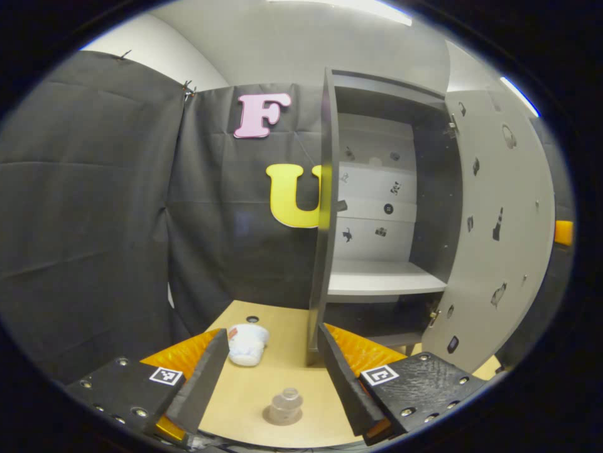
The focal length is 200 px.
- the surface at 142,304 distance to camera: 24.0 in
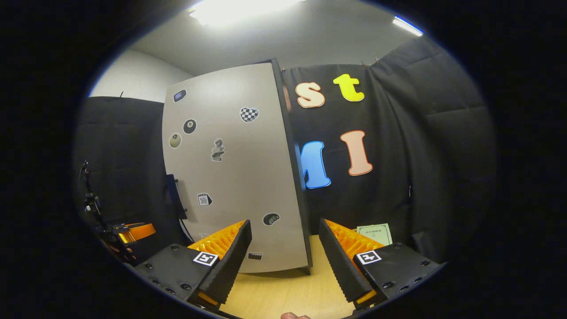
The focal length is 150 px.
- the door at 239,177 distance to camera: 9.9 in
